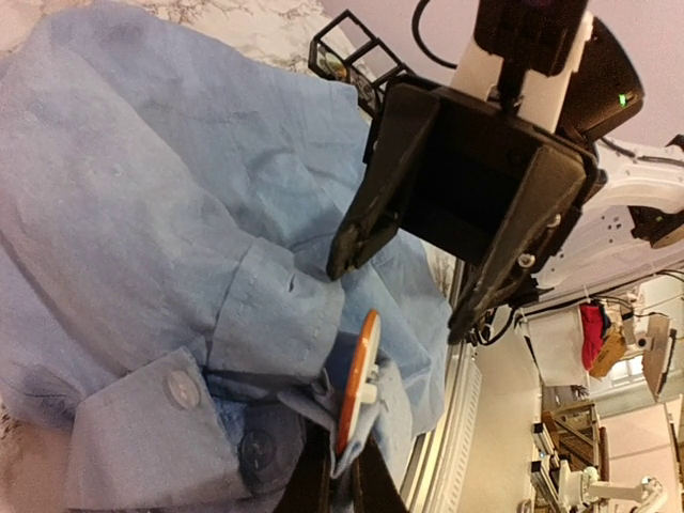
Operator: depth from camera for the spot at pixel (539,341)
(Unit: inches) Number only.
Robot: 34.3
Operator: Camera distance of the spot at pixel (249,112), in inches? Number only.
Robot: 12.1
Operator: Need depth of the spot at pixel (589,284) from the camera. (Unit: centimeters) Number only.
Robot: 73.2
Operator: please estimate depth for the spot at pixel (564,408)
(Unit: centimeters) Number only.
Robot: 286.1
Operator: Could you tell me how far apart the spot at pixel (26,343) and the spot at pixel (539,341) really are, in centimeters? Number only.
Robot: 103.9
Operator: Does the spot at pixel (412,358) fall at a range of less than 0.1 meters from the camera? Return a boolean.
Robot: False
